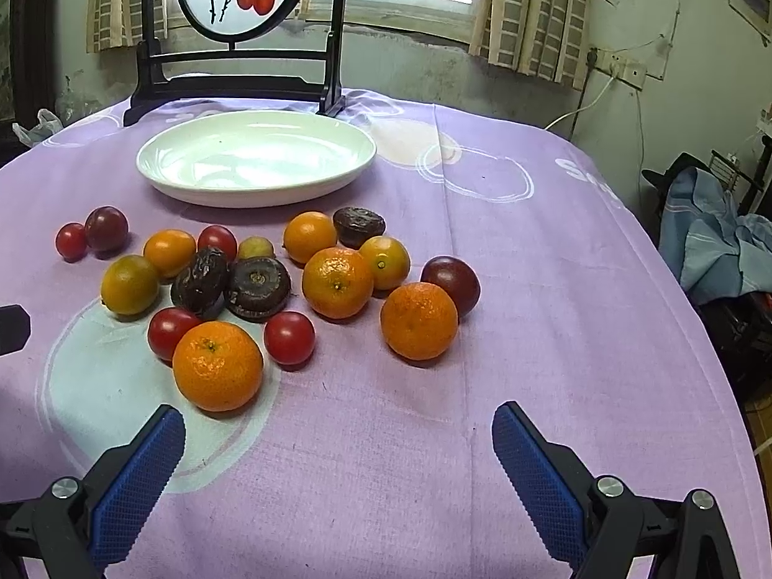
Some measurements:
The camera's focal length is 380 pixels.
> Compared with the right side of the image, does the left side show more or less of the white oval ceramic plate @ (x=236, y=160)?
more
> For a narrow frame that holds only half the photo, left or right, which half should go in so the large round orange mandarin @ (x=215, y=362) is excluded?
right
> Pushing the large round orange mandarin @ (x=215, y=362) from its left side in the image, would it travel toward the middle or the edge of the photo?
the middle
